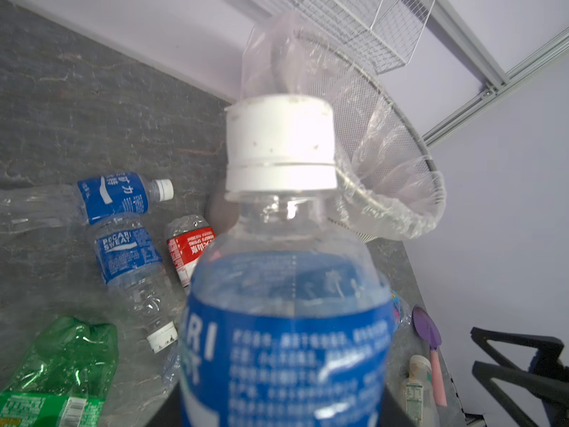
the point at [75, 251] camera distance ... 29.7cm
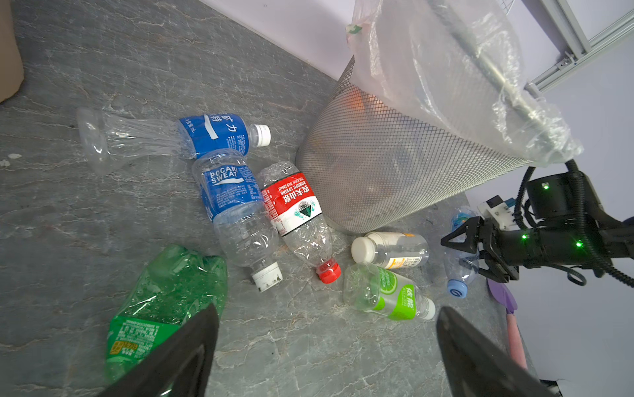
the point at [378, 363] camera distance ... 32.2cm
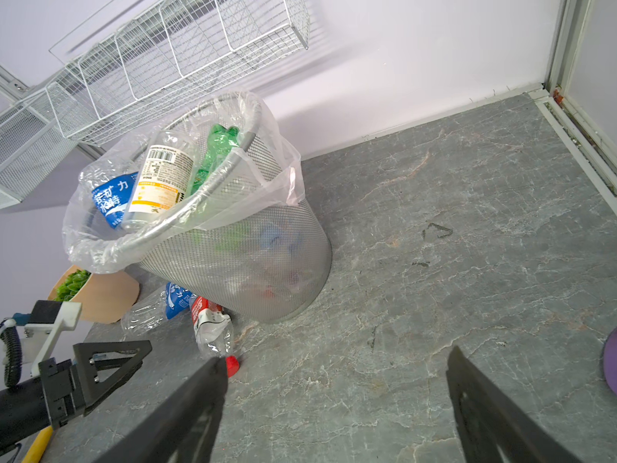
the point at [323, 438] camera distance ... 35.0cm
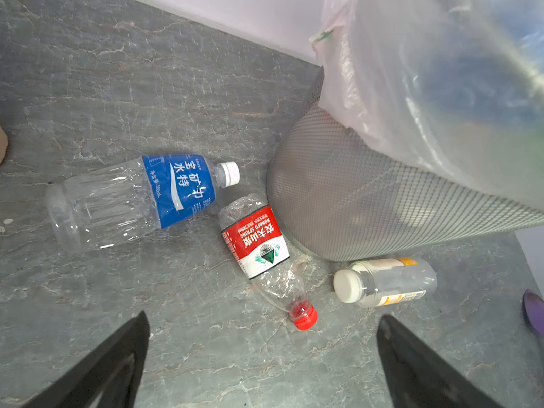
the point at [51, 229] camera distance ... 24.0cm
